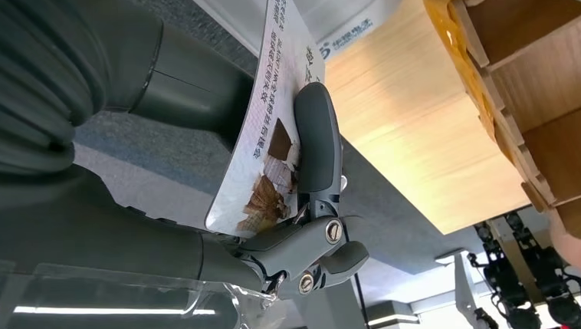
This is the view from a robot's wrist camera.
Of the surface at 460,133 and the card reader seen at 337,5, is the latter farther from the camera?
No.
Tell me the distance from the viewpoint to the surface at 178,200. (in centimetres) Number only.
176.7
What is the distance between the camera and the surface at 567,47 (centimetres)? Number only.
17.1
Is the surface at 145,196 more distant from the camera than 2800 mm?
No.
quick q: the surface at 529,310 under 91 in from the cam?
Yes.
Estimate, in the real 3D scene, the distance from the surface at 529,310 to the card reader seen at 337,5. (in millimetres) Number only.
1932
